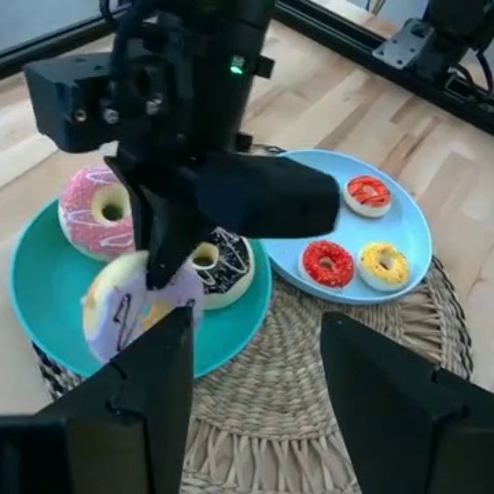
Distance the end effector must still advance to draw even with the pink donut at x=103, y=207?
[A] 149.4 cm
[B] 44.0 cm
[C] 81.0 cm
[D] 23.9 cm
D
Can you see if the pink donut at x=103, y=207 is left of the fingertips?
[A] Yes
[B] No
A
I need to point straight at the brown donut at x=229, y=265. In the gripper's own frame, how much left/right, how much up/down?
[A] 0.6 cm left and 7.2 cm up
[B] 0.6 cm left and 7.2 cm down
B
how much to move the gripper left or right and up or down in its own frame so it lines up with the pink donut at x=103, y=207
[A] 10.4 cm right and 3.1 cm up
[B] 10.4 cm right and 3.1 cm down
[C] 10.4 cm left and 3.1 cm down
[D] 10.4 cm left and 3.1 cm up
C
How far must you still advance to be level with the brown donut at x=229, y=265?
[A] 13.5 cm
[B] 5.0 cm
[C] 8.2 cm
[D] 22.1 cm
D
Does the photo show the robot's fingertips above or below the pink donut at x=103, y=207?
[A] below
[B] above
A
